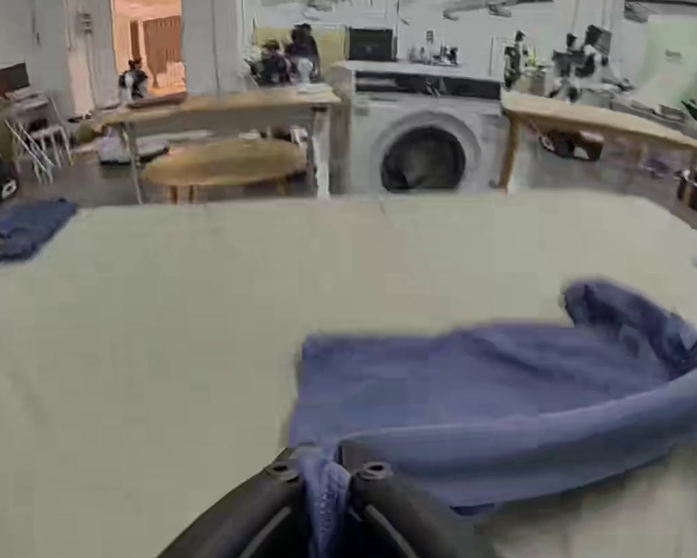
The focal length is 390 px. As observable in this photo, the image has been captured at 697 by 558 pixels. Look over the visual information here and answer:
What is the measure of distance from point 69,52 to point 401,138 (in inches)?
212.84

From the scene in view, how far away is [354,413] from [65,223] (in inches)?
30.84

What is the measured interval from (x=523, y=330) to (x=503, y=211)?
0.47 metres

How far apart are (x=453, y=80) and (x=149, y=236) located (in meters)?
1.13

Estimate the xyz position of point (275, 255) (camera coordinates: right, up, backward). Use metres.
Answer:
(-0.123, 0.040, -0.644)

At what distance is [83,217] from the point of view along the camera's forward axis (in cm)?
75.3

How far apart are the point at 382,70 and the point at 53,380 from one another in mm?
1264

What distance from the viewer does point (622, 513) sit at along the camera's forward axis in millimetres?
264

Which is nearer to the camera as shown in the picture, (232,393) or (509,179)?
(232,393)

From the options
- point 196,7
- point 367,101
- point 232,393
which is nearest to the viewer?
point 232,393

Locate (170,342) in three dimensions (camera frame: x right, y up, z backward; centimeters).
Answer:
(-21.9, -8.0, -44.2)

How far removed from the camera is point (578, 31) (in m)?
4.71

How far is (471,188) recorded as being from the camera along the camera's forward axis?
1501mm

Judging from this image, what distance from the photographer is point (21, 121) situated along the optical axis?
115.52 inches

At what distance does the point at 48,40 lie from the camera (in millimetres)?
3586

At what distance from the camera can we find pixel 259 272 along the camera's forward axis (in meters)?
0.59

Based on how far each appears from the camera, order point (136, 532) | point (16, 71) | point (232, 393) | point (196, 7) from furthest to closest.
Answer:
point (196, 7) > point (16, 71) > point (232, 393) > point (136, 532)

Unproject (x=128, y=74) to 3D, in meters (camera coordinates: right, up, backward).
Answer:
(-1.802, 1.715, -2.591)

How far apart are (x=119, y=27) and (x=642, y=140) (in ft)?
21.48

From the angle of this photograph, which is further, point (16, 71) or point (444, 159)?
point (16, 71)

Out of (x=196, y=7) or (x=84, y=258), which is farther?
(x=196, y=7)

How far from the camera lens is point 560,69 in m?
4.27

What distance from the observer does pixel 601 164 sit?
3836 mm
